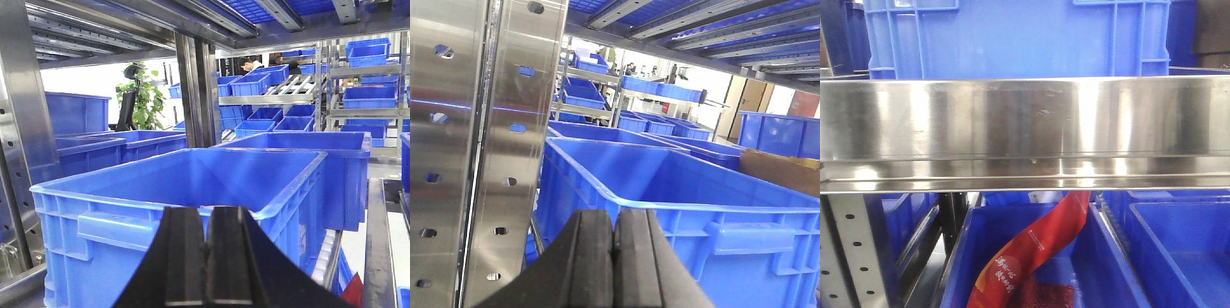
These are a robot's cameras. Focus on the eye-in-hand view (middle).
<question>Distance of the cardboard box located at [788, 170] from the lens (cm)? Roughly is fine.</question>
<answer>70</answer>
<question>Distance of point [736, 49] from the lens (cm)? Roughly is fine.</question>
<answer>97</answer>
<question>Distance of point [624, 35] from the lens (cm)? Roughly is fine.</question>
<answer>96</answer>
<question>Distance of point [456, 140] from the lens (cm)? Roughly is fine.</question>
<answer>23</answer>
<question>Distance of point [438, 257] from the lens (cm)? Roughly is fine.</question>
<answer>25</answer>
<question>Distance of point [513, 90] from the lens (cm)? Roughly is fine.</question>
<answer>25</answer>
